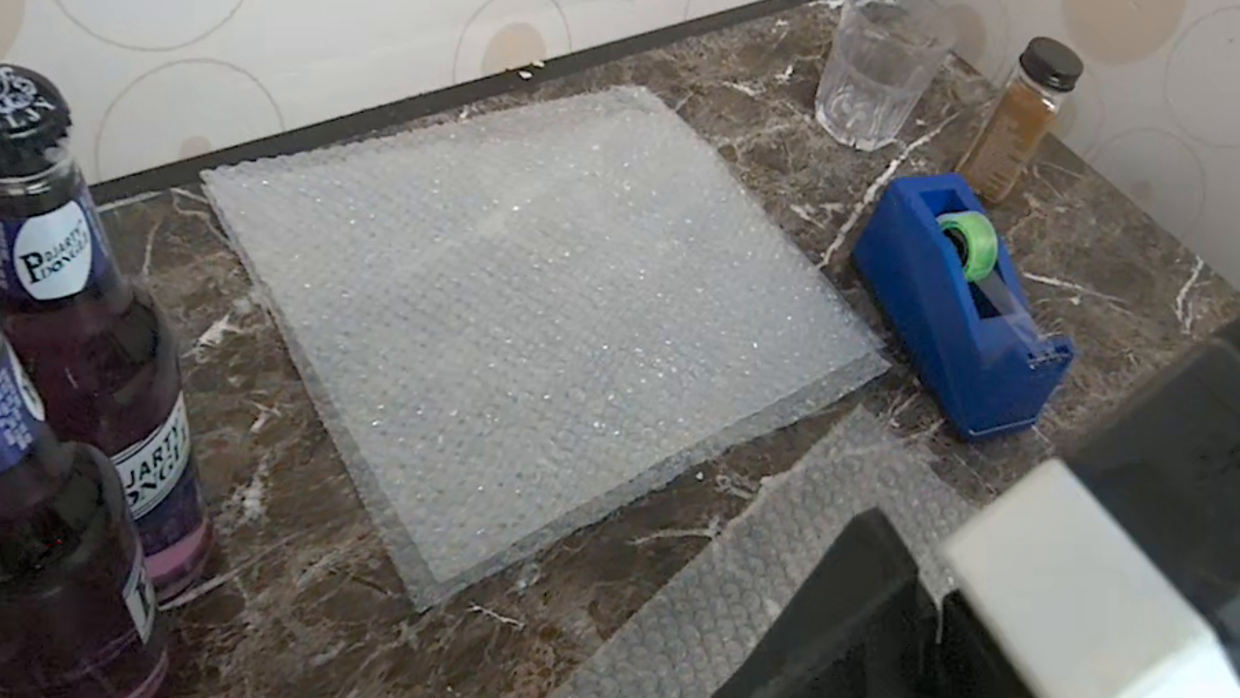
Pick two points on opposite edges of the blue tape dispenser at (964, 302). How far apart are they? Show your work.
Actual size ≈ 7.8 cm
Opposite edges: (904, 342), (1016, 269)
Size in pixels = √((1016 − 904)² + (342 − 269)²) = 134 px
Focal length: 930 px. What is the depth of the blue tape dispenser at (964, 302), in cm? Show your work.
Distance = focal length × actual size ÷ size in pixels = 930 × 7.8 ÷ 134 = 54.1 cm
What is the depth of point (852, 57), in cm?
66.4
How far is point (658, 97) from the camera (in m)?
0.666
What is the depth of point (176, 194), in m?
0.489
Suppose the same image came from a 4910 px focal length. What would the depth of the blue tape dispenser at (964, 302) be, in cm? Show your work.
Distance = focal length × actual size ÷ size in pixels = 4910 × 7.8 ÷ 134 = 285.8 cm
